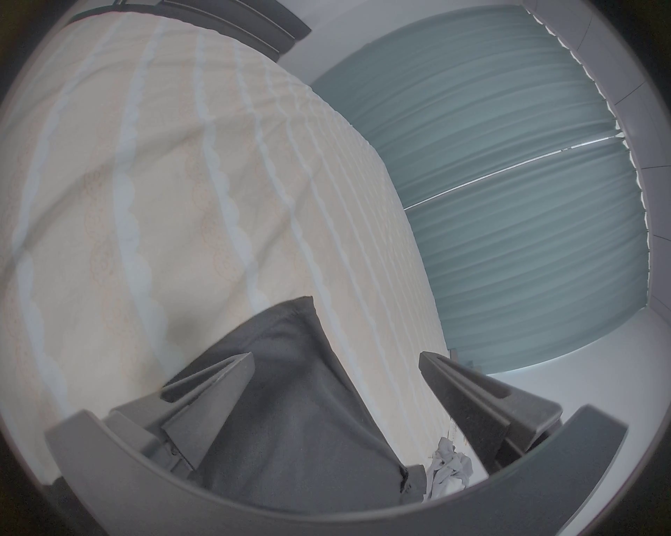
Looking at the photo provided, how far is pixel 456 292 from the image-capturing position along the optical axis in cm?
125.6

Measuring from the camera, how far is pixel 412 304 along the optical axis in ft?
1.69

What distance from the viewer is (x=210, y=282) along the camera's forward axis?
10.8 cm

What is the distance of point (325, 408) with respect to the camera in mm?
139

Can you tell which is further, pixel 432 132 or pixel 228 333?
pixel 432 132

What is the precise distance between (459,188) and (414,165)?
37.8 cm

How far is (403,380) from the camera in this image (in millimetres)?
319

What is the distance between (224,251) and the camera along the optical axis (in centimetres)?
12.2

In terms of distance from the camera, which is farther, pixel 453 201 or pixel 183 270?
pixel 453 201

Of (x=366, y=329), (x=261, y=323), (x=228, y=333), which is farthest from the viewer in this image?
(x=366, y=329)

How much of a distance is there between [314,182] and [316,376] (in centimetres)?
25.5

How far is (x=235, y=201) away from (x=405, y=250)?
62.4cm

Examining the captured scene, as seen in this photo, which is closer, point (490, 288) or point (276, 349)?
point (276, 349)

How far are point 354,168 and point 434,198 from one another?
103.9cm

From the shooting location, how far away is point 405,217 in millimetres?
950

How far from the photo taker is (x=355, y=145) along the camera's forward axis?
56.2 cm

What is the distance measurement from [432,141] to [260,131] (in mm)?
1449

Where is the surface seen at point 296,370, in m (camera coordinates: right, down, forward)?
(-0.031, 0.082, 0.133)

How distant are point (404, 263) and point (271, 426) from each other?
22.46 inches

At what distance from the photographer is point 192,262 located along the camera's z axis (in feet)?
0.33

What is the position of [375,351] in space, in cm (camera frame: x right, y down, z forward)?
(6.3, 12.9, 26.3)

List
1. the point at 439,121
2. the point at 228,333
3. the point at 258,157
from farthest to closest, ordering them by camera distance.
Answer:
the point at 439,121, the point at 258,157, the point at 228,333

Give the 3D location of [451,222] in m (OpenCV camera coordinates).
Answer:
(0.857, -0.339, 1.182)
